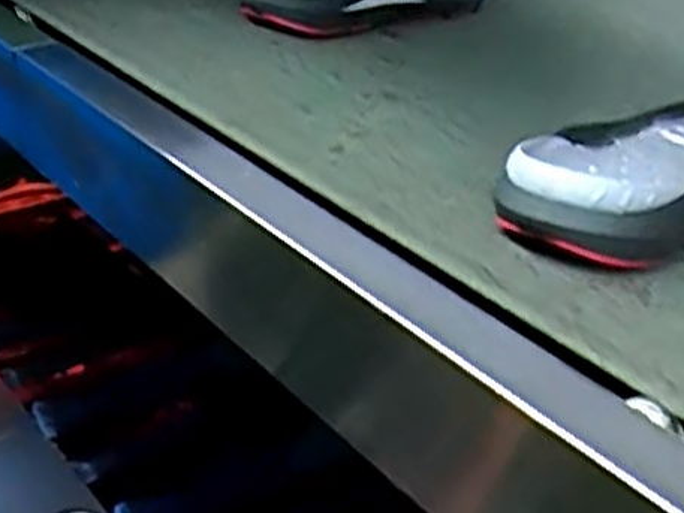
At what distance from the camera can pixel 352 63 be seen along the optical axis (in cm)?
80.6

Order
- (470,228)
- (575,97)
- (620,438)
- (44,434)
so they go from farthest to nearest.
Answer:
(44,434) > (575,97) > (470,228) > (620,438)

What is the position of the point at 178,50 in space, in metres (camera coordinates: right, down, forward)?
(-0.136, -0.172, 0.847)

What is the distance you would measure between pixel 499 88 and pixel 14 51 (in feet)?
1.224

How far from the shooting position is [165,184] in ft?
2.133

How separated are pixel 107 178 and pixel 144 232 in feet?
0.146

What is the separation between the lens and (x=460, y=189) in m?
0.626

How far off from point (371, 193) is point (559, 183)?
0.375 feet

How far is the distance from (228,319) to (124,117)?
0.495ft

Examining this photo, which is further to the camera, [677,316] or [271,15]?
[271,15]

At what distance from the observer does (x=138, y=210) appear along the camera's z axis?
685mm

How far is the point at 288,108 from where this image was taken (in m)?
0.715

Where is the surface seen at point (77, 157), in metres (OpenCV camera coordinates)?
(-0.182, -0.068, 0.692)

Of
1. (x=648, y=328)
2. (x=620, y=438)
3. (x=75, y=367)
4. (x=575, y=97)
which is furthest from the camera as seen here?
(x=75, y=367)

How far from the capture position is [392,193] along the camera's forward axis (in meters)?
0.609

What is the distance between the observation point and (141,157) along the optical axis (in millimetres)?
644

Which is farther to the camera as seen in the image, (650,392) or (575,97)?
(575,97)

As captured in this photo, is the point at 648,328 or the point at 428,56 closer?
the point at 648,328

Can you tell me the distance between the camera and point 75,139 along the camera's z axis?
67.6 cm

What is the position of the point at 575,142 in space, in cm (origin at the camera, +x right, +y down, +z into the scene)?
(13.6, -6.7, 61.3)

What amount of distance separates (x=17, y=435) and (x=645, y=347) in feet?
2.363

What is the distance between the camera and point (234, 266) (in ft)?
2.172

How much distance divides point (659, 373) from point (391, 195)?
0.644 ft
